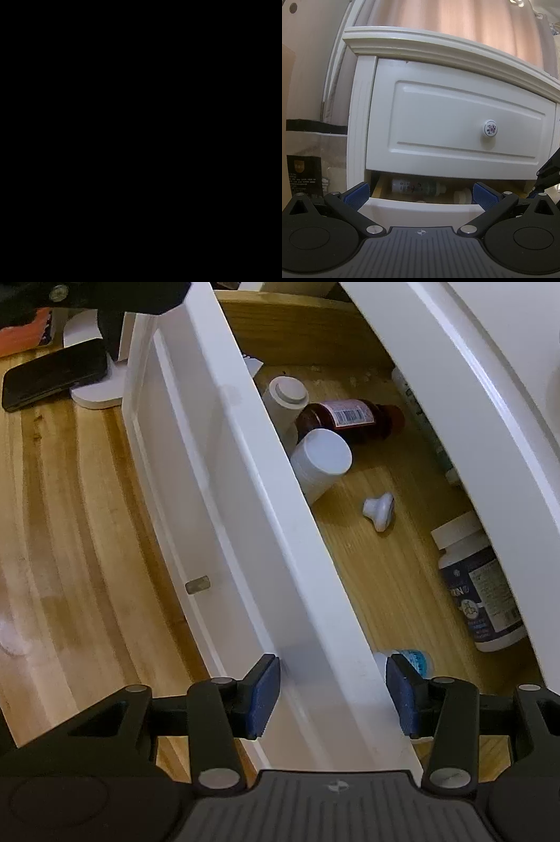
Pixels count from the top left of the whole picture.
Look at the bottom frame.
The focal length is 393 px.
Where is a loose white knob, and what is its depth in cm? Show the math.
Pixel: (379, 510)
Endpoints: (378, 497), (378, 533)
Size in the image = 533 − 497 = 36 px
Physical size ≈ 2.7 cm
Depth = focal length × physical size / size in the image = 393 × 2.7 / 36 = 29.5 cm
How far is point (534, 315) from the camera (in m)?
0.12
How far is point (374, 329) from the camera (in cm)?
18.0
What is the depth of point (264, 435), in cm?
12.3
